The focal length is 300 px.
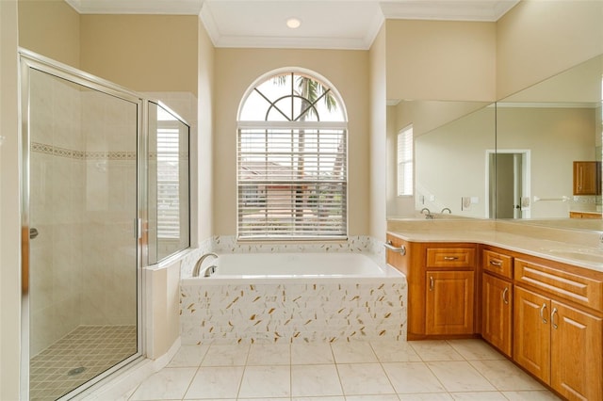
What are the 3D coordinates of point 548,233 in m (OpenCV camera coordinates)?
(1.92, 0.26, 2.31)

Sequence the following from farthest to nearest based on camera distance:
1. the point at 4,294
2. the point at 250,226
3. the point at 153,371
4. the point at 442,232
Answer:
the point at 250,226
the point at 442,232
the point at 153,371
the point at 4,294

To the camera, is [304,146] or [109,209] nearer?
[109,209]

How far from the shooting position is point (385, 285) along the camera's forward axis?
92.6 inches

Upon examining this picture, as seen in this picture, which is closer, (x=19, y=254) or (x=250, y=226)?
(x=19, y=254)

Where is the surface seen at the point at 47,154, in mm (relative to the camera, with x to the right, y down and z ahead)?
(-1701, -306, 1998)

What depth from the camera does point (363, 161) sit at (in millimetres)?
3324

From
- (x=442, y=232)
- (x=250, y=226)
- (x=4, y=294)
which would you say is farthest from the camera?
(x=250, y=226)

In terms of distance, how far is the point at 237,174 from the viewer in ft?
10.8

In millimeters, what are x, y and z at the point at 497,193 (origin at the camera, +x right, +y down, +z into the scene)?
(1796, -65, 2727)

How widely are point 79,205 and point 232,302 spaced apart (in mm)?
1369

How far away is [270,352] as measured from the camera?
7.25 feet

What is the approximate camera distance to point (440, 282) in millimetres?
2314

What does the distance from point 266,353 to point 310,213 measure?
1577mm

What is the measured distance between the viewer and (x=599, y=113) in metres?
1.92

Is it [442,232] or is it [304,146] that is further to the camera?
[304,146]

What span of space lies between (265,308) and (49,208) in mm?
1643

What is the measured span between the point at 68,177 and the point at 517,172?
3577 mm

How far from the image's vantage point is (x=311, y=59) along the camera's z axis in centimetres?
325

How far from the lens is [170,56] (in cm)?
267

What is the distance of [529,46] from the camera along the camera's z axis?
2473 mm

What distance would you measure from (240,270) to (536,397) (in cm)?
247

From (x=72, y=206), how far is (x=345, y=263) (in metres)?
2.45
